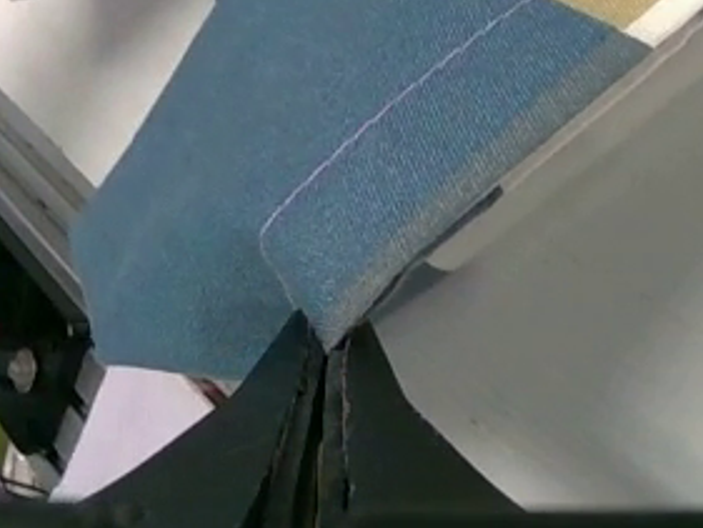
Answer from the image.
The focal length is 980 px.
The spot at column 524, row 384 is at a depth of 268 mm.
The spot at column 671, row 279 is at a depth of 239 mm.
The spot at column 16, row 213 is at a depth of 476 mm.
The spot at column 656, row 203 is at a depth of 244 mm.
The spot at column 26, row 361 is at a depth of 442 mm.
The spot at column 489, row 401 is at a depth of 276 mm.
